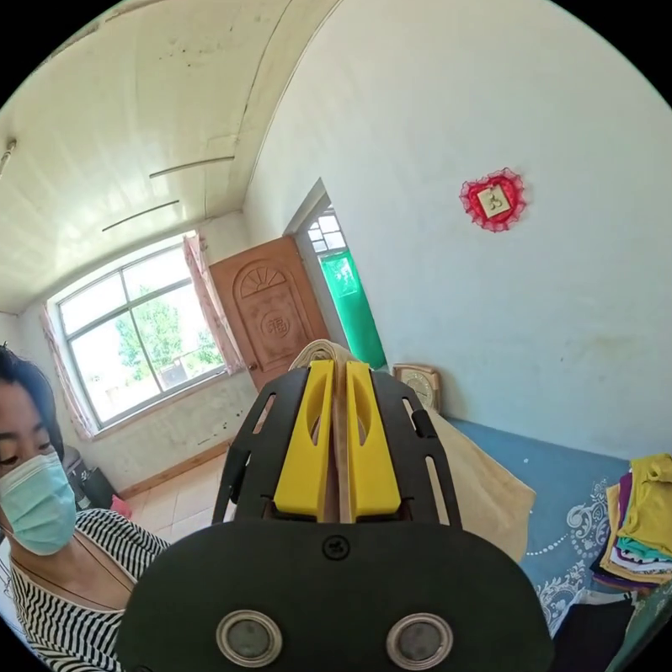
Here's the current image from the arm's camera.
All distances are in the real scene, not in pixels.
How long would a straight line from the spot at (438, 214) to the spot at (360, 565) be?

about 47.0 in

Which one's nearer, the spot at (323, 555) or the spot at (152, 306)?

the spot at (323, 555)

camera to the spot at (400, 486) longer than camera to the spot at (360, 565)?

yes

